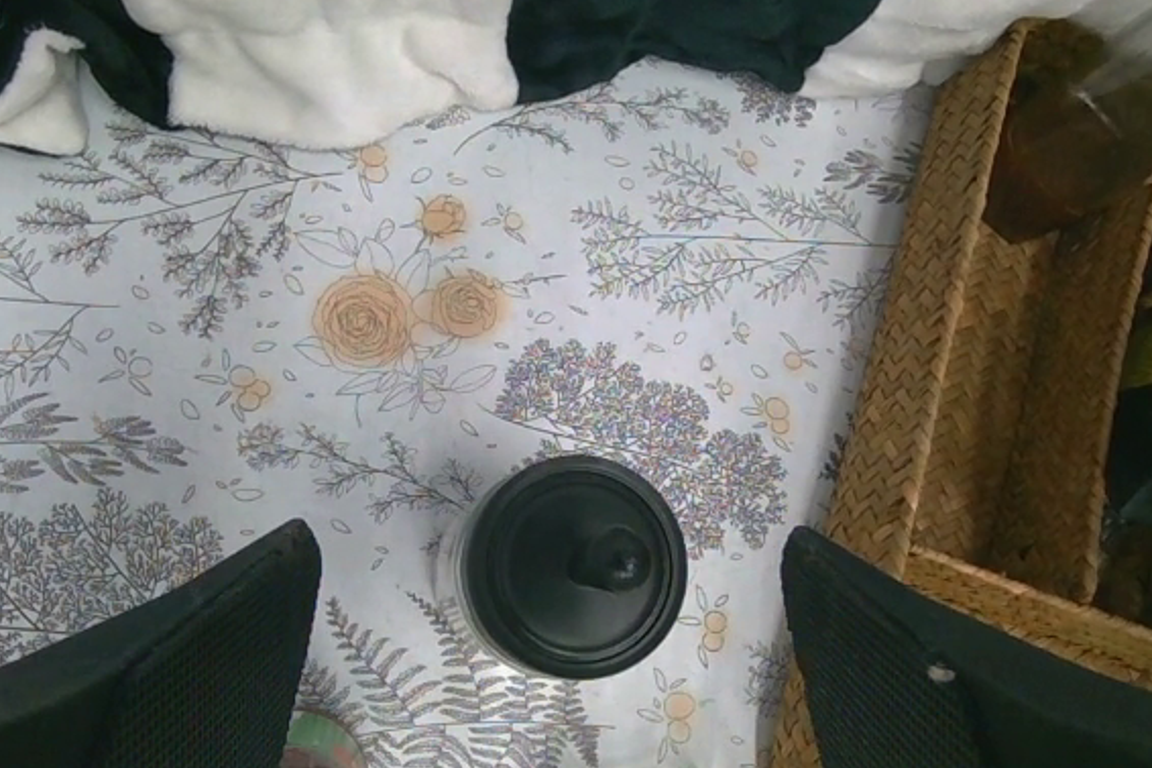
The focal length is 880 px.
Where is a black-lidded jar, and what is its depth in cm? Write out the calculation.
Position in the image: (564, 553)
Edges: (491, 651), (653, 488)
Span in the image = sqrt((653 - 491)**2 + (651 - 488)**2) = 230 px
Real span ~ 6.3 cm
Distance = focal length * real span / span in the image = 880 * 6.3 / 230 = 24.1 cm
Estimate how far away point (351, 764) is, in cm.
27.9
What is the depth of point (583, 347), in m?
0.367
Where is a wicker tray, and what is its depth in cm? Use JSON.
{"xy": [965, 502], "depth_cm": 39.5}
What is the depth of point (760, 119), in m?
0.408
